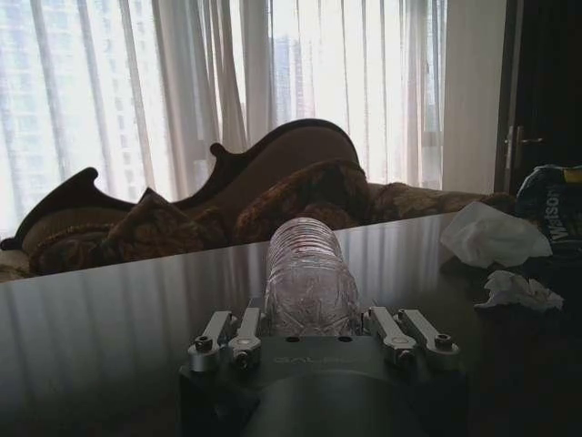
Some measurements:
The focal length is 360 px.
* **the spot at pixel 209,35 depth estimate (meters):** 2.14
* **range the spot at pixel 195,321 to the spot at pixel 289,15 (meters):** 2.51
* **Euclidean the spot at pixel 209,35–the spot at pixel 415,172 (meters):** 1.90
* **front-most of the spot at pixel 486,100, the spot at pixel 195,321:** spot at pixel 195,321
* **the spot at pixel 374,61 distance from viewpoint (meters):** 2.65
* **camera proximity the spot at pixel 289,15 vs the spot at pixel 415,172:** spot at pixel 289,15
